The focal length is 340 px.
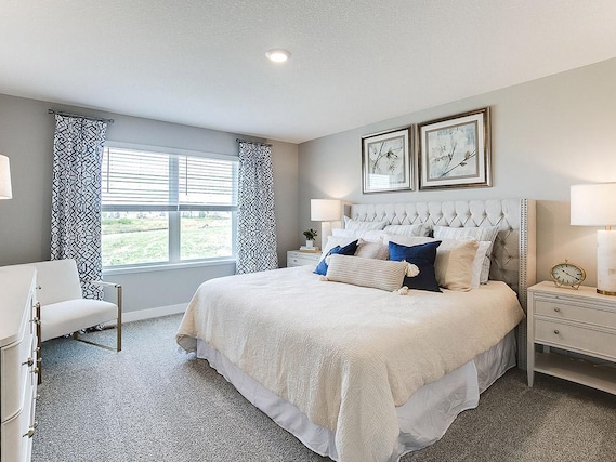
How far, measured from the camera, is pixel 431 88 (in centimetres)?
306

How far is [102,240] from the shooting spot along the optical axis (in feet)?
12.6

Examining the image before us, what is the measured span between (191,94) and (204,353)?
2.41 m

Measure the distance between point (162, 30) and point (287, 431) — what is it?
259 centimetres

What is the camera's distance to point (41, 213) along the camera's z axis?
344cm

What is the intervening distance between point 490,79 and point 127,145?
12.6 feet

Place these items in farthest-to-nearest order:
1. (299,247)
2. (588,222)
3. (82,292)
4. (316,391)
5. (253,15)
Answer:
(299,247)
(82,292)
(588,222)
(253,15)
(316,391)

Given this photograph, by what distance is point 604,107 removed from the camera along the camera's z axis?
2572mm

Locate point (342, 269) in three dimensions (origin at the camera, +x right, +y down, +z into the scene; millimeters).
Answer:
(289, 327, 2822)

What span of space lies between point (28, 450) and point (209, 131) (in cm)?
385

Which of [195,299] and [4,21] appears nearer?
[4,21]

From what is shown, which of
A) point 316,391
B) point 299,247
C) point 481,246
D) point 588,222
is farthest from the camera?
point 299,247

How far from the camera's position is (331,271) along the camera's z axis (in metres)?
2.90

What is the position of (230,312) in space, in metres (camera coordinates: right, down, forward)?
(-0.56, 0.59, 2.42)

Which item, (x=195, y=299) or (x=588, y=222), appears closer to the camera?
(x=588, y=222)

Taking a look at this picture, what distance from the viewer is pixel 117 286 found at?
3.07 m

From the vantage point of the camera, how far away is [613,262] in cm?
232

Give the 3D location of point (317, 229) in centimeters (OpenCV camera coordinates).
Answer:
(15, -2, 520)

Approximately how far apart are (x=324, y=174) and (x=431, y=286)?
2824mm

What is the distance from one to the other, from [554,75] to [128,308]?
4873mm

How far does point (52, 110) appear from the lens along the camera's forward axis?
3422 millimetres

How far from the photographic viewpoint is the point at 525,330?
9.25ft

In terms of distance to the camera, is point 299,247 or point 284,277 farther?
point 299,247
